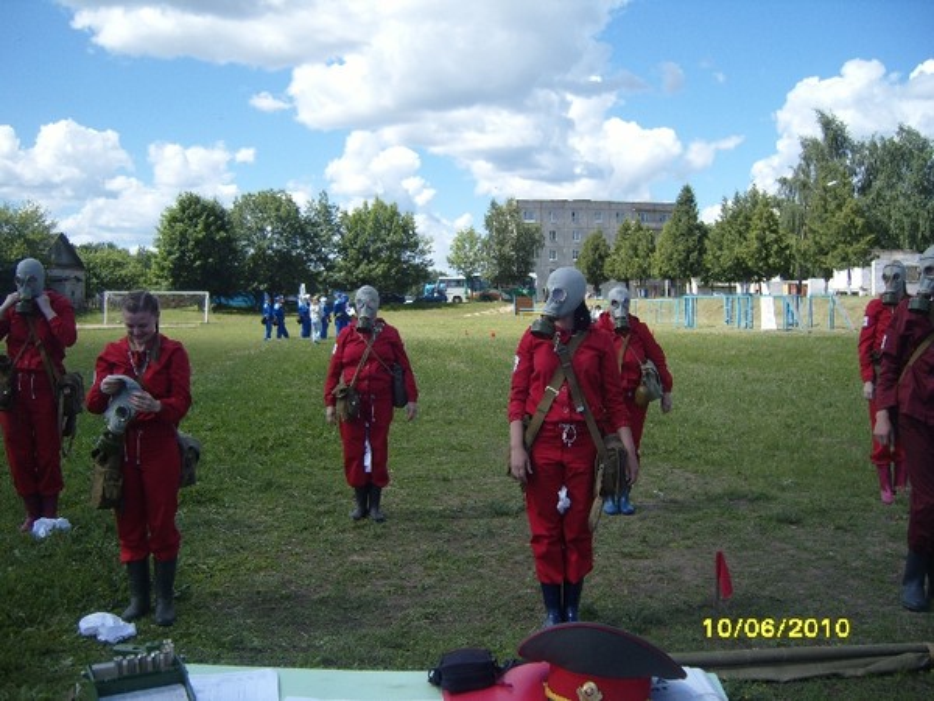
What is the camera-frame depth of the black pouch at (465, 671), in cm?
421.1
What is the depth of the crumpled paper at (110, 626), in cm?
574.6
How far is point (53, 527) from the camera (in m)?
8.05
